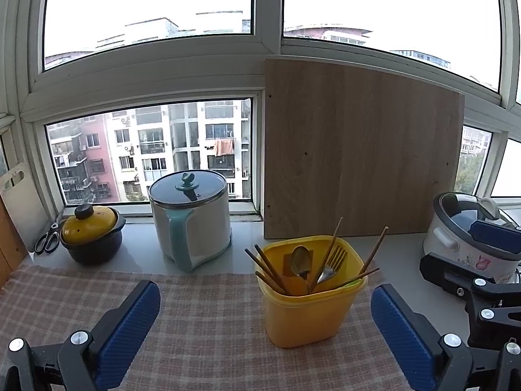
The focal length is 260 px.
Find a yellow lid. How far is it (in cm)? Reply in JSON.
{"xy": [89, 223], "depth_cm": 47.8}
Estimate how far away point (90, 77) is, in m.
0.450
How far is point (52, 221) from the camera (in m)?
0.618
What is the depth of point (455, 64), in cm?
54.8
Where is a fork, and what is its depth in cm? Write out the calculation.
Position in the image: (337, 257)
Edges: (324, 281), (342, 248)
Size in pixels = sqrt((342 - 324)**2 + (281 - 248)**2) = 38 px
Actual size ~ 5.7 cm
Depth = focal length * actual size / size in pixels = 260 * 5.7 / 38 = 39.0 cm
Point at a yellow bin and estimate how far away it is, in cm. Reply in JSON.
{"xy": [295, 322], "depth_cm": 31.5}
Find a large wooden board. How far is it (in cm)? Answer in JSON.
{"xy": [361, 144], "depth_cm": 54.1}
